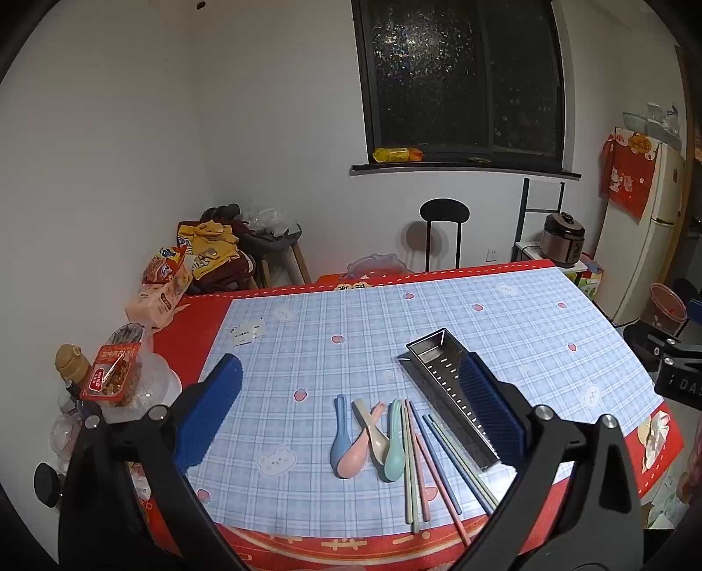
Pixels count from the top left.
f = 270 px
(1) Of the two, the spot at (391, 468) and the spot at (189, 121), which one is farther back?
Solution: the spot at (189, 121)
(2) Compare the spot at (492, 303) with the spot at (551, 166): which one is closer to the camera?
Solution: the spot at (492, 303)
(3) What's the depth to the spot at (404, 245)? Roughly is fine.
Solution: 153 cm
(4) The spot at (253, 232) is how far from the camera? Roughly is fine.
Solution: 113 cm
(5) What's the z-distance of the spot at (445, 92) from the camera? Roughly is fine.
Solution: 115 cm
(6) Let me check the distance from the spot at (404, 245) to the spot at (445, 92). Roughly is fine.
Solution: 94 cm
